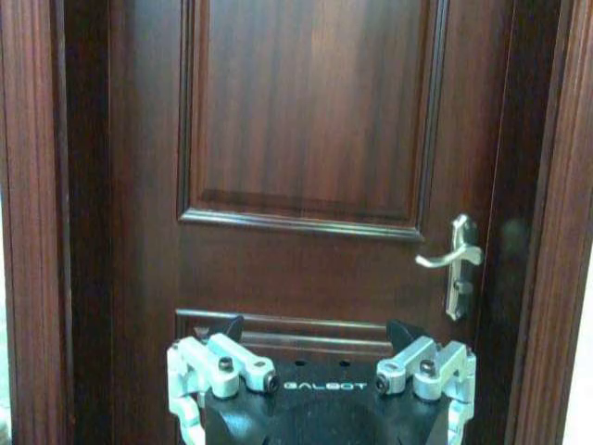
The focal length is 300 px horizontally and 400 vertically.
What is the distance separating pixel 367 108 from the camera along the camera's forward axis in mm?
510

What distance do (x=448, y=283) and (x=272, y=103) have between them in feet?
1.28

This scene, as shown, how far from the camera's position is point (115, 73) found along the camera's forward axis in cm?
48.7

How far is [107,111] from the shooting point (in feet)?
1.59

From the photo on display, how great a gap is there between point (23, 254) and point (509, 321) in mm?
722

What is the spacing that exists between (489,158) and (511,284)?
16.6 centimetres

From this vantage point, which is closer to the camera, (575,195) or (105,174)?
(575,195)

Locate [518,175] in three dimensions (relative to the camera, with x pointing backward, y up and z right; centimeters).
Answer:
(-47.0, 5.9, 34.6)

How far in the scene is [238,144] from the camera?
0.51 metres

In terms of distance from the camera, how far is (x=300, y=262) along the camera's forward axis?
0.53m

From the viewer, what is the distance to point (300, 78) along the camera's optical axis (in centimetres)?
50.3

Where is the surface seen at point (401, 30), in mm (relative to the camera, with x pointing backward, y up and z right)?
(-500, 247, 171)

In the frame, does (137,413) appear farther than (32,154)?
Yes

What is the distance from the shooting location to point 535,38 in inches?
17.84

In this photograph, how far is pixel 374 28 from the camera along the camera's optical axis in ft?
1.64

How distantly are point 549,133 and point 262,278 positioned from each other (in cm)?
46.7

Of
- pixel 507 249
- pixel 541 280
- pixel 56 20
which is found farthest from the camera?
pixel 507 249

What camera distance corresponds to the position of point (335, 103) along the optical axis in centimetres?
50.8

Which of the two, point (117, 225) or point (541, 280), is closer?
point (541, 280)

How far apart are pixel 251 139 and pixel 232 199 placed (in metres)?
0.08

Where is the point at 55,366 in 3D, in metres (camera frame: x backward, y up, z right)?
(-0.422, -0.151, -0.350)

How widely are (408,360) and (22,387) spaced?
21.43 inches

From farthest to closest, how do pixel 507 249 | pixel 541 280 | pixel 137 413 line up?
pixel 137 413 > pixel 507 249 > pixel 541 280
